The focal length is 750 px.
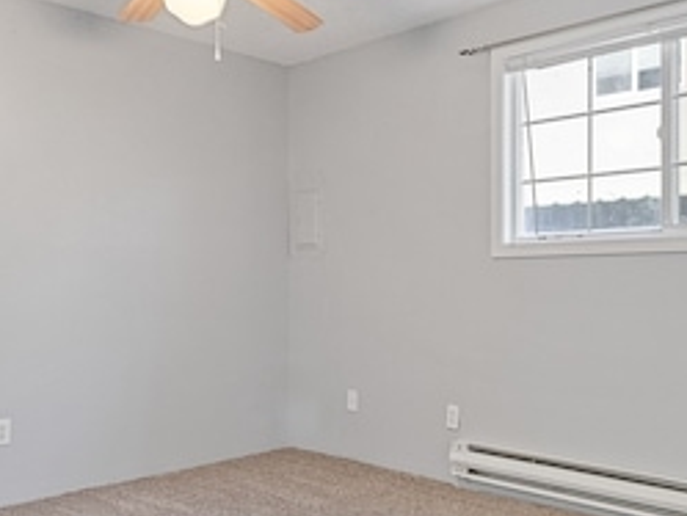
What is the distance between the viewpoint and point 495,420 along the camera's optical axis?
359 cm

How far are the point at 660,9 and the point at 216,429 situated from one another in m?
3.13

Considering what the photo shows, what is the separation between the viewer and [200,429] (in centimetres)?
425

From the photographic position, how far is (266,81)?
4.63 meters

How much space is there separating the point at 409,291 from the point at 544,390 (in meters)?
0.95

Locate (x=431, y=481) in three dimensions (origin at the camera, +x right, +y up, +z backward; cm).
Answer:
(47, -117, -380)

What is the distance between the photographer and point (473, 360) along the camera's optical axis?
370 cm

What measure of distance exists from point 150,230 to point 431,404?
177 centimetres

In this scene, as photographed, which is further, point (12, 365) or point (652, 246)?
point (12, 365)

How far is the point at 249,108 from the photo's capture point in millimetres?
4550

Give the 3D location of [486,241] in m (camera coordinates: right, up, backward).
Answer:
(0.72, 0.07, -3.66)

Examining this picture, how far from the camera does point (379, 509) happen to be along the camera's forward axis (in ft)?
11.0

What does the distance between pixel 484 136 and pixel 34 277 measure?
2.28m

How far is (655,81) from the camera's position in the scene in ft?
10.3

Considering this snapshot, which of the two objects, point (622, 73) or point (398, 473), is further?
point (398, 473)

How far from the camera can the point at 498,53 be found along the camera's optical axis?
3.62m

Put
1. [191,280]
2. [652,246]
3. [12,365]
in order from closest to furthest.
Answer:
[652,246] < [12,365] < [191,280]

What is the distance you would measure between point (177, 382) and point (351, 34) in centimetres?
214

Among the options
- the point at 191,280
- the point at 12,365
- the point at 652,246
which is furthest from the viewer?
the point at 191,280

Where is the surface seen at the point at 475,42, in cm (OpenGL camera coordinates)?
(67, 106, -373)

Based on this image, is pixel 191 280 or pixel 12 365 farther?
pixel 191 280

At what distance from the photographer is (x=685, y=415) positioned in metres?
2.92

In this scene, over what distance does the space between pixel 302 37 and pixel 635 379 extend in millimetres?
2493
